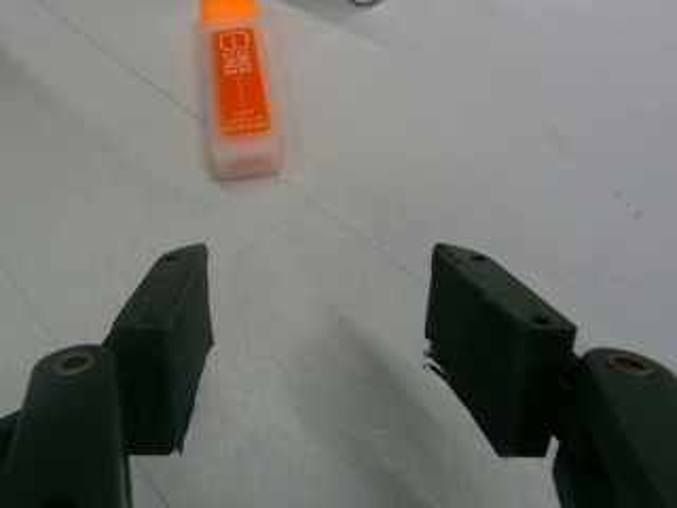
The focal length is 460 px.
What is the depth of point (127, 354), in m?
0.070
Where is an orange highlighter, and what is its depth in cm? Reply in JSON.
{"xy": [244, 128], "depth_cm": 16.4}
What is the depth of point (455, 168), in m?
0.167
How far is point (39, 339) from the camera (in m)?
0.140
